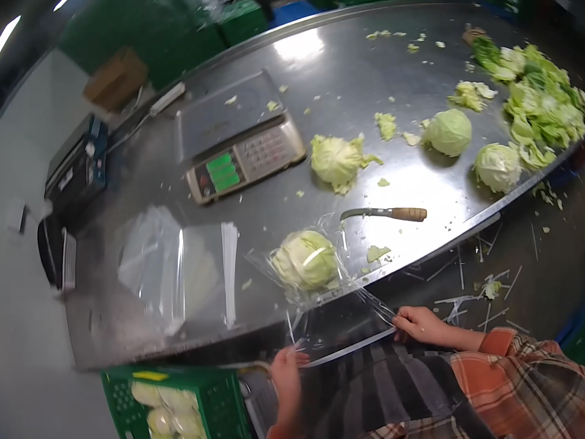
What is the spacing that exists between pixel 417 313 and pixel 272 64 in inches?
37.81

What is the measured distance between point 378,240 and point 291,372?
0.340 meters

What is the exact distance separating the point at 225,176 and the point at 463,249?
50.31 inches

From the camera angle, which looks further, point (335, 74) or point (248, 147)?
point (335, 74)

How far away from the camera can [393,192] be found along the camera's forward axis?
0.562 metres

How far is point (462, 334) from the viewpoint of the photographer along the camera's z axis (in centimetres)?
31.2

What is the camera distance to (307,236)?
0.463 meters

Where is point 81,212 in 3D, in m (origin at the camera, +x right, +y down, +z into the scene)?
(-1.086, -0.044, 0.916)

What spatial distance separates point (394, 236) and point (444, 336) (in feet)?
0.840

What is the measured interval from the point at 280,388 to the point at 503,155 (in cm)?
70.1

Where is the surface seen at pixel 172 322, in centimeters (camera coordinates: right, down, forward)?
(-34.0, 28.9, 59.0)

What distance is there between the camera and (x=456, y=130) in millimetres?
456

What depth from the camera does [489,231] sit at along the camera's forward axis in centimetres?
111.7

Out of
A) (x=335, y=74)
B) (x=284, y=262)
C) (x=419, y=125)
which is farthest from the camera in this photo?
(x=335, y=74)

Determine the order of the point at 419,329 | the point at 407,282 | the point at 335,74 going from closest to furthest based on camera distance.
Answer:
the point at 419,329 < the point at 335,74 < the point at 407,282

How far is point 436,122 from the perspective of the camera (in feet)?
1.620

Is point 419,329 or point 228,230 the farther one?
point 228,230

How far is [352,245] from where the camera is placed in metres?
0.545

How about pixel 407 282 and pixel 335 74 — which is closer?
pixel 335 74

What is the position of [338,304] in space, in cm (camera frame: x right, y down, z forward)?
(22.2, 41.5, 113.4)

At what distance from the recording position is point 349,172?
543mm

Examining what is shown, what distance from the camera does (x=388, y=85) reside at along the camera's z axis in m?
0.679

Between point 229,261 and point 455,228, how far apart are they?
0.565 m
